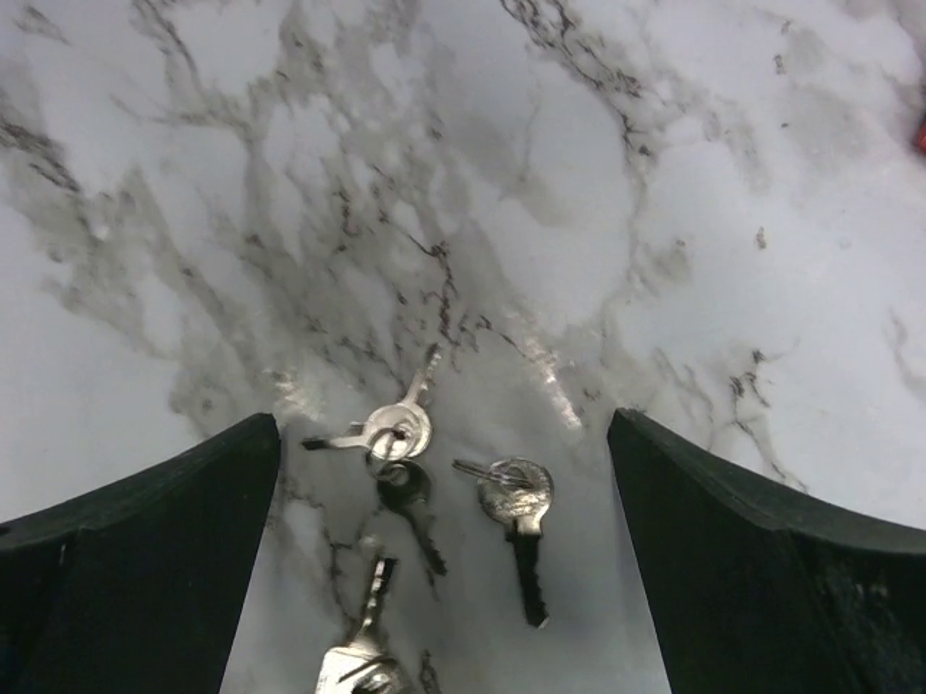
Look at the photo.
Distance, please: fingertips to the key at x=402, y=490. In m, please. Just the number.
0.022
